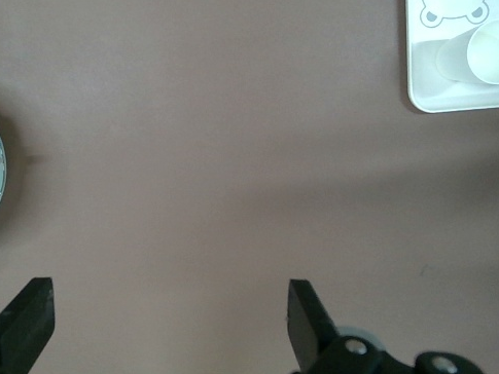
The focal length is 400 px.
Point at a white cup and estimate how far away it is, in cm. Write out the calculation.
Pixel: (482, 55)
Edge pixels: (478, 27), (478, 82)
Size in pixels = 82 - 27 = 55 px
Actual size ~ 6.5 cm
Depth = focal length * actual size / size in pixels = 400 * 6.5 / 55 = 47.3 cm
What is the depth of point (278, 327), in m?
0.598
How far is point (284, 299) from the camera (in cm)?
59.3
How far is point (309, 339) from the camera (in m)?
0.122
